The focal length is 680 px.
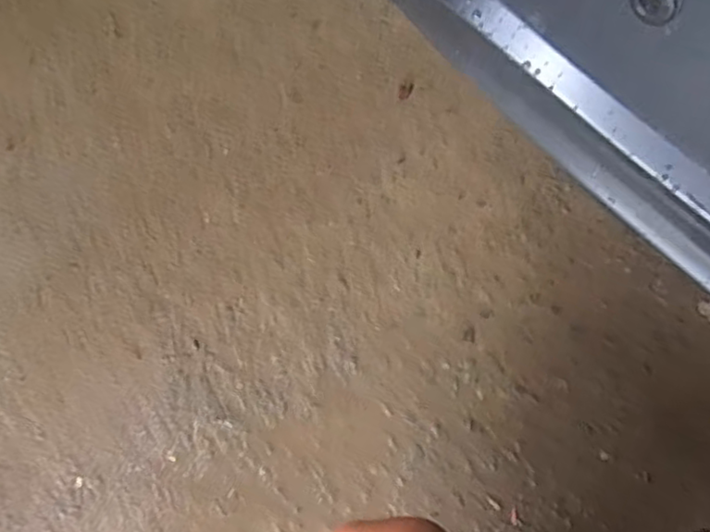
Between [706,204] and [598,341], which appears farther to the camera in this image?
[598,341]

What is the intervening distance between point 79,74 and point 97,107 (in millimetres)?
84

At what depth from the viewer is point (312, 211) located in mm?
1023

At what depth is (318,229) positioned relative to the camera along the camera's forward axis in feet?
3.313

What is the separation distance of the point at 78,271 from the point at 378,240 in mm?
431

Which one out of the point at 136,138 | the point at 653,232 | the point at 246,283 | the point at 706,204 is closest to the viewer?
the point at 706,204

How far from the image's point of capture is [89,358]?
92.6 cm

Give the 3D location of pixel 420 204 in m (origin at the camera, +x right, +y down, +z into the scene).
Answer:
(0.099, -0.092, 1.025)

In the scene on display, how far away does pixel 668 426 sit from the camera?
2.812ft

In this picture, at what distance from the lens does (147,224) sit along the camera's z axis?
1028mm

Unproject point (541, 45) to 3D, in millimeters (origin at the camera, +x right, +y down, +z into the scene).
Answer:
(106, -125, 389)

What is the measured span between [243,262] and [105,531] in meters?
0.394

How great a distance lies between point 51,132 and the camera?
3.552 feet

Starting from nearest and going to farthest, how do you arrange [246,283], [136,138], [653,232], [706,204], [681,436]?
[706,204], [653,232], [681,436], [246,283], [136,138]

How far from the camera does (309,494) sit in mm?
843

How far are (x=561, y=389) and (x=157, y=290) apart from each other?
57.2 centimetres

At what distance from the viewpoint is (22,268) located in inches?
38.68

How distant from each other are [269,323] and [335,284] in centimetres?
10.7

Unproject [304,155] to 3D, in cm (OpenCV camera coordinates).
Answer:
(-7.9, -17.2, 107.5)

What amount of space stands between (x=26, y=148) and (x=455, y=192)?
66.8cm

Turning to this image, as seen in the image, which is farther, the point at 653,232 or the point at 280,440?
the point at 280,440

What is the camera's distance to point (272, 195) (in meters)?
1.036

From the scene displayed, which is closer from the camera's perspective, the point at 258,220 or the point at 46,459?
the point at 46,459
